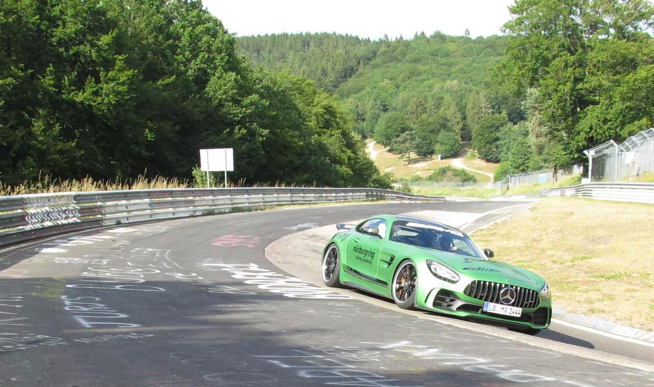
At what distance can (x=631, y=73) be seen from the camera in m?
51.2

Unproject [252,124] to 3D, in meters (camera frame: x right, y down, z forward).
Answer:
(-6.75, -6.30, 59.66)

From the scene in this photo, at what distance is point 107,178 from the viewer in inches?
1764

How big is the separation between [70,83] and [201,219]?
70.6ft

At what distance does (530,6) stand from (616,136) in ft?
43.8

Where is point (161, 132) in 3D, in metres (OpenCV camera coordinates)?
(-12.55, -4.64, 49.72)

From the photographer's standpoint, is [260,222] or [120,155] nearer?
[260,222]

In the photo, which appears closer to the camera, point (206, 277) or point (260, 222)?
point (206, 277)

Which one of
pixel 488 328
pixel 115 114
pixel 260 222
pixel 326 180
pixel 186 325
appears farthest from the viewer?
pixel 326 180

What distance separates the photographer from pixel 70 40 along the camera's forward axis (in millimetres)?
41906

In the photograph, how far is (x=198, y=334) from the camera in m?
6.09

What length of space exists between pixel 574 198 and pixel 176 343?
1635 inches

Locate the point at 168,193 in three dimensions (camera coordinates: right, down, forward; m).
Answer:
(-5.97, -0.01, 24.70)

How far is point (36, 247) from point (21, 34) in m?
30.0

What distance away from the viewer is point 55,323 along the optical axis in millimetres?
6336

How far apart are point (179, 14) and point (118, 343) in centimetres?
6135

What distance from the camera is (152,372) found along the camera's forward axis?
4684mm

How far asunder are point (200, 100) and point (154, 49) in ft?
19.4

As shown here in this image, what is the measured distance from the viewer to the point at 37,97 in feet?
129

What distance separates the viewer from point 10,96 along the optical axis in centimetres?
3784

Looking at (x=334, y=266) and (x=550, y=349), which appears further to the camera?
(x=334, y=266)

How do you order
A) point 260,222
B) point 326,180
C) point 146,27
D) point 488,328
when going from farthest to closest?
point 326,180
point 146,27
point 260,222
point 488,328

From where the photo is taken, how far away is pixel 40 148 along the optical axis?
121ft
